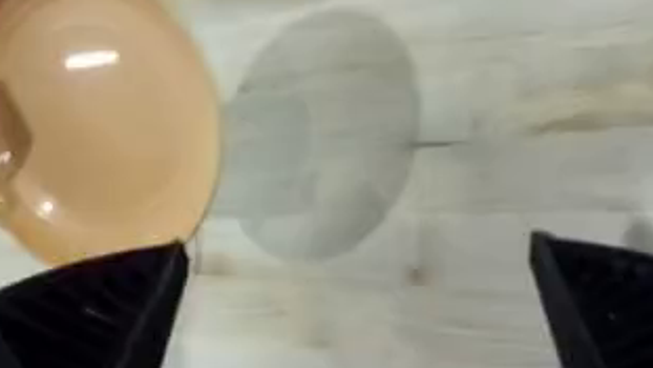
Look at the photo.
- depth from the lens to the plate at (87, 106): 42.4 cm
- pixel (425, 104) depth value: 49.6 cm
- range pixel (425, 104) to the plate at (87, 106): 20.8 cm
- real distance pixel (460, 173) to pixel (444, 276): 6.5 cm
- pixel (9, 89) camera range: 43.6 cm
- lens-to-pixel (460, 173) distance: 47.6 cm
